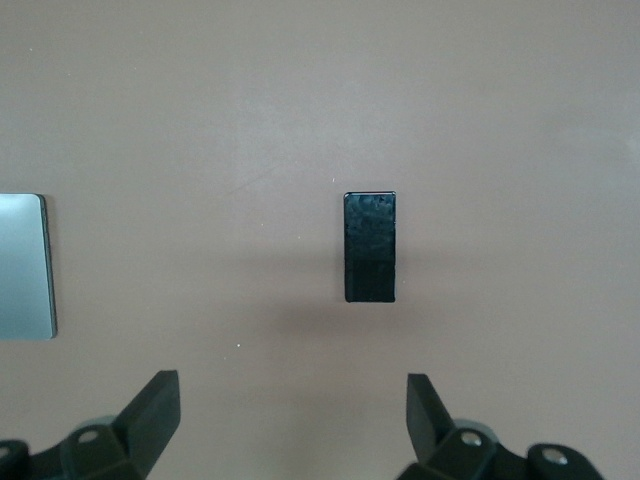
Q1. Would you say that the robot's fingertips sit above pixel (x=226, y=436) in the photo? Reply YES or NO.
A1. YES.

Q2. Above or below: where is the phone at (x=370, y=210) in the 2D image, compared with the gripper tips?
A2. The phone at (x=370, y=210) appears above the gripper tips in the 2D image.

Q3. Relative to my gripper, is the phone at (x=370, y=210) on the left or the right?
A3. Right, as far as I can tell.

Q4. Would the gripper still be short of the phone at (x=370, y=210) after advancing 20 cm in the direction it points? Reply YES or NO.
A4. YES

